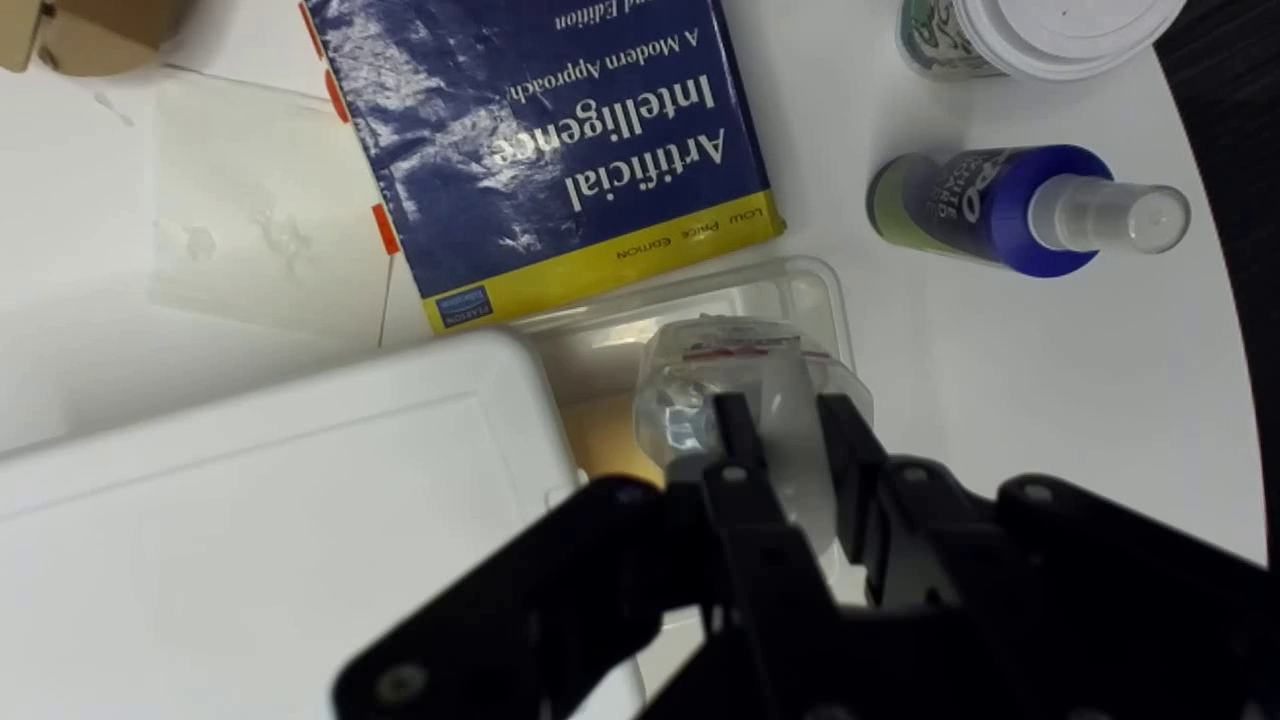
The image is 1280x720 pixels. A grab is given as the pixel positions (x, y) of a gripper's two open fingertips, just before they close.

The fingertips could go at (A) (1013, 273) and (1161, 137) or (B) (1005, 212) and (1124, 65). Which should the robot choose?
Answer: A

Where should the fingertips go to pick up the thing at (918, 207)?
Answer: [[1044, 305], [1109, 115]]

